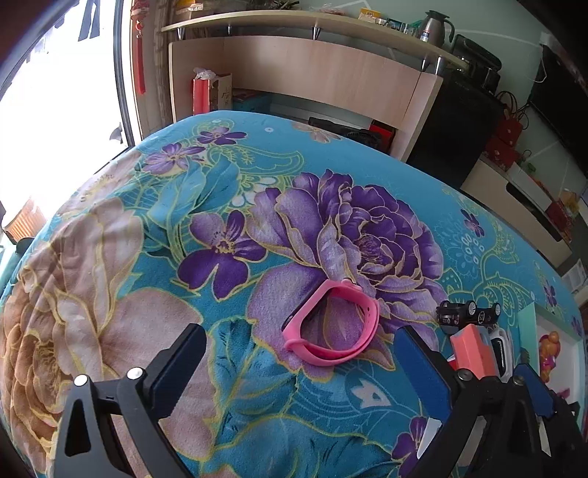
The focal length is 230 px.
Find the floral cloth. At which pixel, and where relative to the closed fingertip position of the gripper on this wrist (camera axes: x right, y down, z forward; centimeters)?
[294, 238], offset (-0.3, -5.1, 4.8)

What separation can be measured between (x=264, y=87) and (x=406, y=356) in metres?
1.53

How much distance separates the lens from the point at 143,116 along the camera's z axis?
852mm

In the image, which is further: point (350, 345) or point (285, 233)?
point (285, 233)

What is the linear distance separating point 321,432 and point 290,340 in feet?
0.20

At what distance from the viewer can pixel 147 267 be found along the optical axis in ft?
0.45

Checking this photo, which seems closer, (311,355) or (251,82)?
(311,355)

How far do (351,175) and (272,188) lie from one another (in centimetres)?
10.1

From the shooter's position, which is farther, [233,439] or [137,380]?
[233,439]

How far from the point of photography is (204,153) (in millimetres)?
229

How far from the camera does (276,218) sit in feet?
0.61

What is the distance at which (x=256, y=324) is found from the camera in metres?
0.14

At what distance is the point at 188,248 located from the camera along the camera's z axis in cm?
15.3

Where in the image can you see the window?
(55, 121)

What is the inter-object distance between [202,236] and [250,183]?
0.259 ft

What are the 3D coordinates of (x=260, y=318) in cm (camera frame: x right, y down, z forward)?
(-2.4, 3.7, 13.8)

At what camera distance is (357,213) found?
210mm

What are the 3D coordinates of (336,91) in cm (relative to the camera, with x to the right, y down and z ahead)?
(21.5, -95.2, 100.2)

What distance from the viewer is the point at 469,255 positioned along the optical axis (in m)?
0.21
